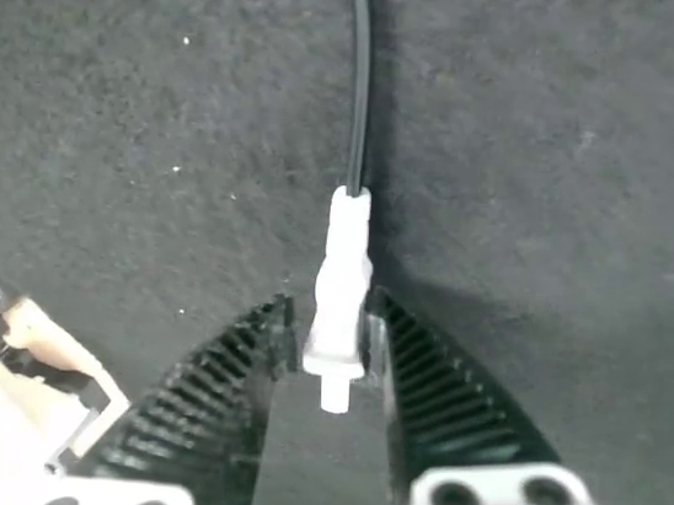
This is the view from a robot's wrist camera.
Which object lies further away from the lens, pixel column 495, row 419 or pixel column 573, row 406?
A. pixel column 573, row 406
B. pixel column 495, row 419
A.
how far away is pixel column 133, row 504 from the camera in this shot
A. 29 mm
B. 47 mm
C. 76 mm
C.
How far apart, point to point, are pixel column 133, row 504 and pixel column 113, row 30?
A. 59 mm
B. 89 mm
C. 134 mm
B.
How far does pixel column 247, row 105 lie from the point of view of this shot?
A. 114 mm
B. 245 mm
A.
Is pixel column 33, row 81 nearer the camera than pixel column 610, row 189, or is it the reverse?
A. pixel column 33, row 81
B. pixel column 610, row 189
B.
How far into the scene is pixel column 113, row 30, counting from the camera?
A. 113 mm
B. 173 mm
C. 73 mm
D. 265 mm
A.
